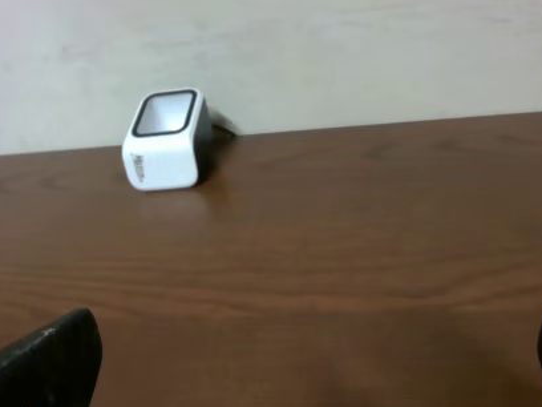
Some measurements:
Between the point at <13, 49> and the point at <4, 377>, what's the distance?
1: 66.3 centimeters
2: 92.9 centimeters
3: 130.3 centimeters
1
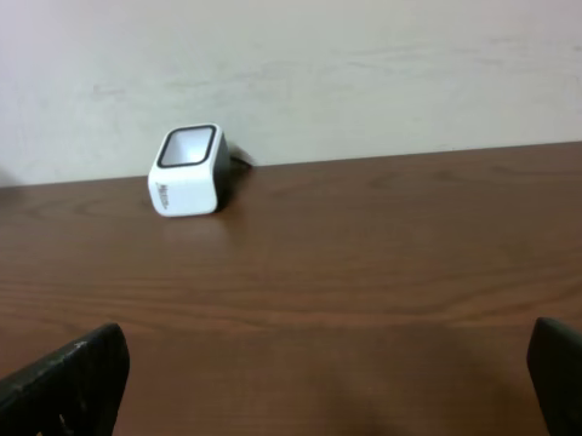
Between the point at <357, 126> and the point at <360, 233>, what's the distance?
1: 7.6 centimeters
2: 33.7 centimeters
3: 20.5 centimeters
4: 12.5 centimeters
3
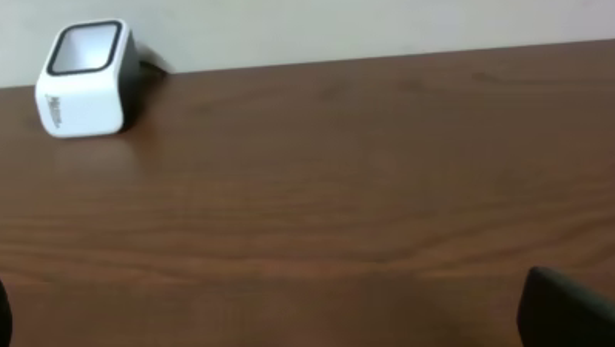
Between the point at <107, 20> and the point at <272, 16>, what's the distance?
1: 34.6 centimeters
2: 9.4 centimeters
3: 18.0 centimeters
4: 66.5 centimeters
3
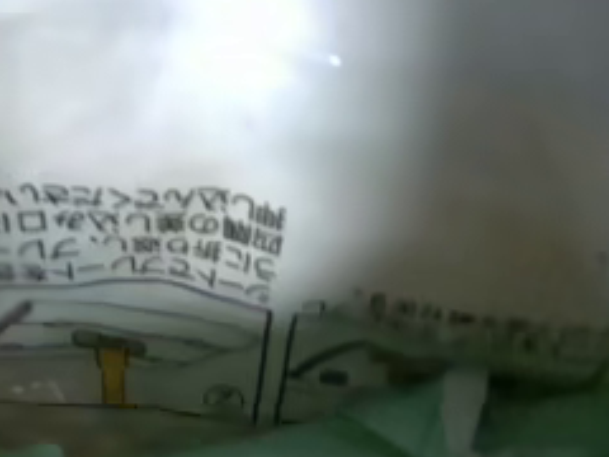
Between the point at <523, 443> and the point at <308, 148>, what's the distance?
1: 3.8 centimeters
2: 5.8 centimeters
1
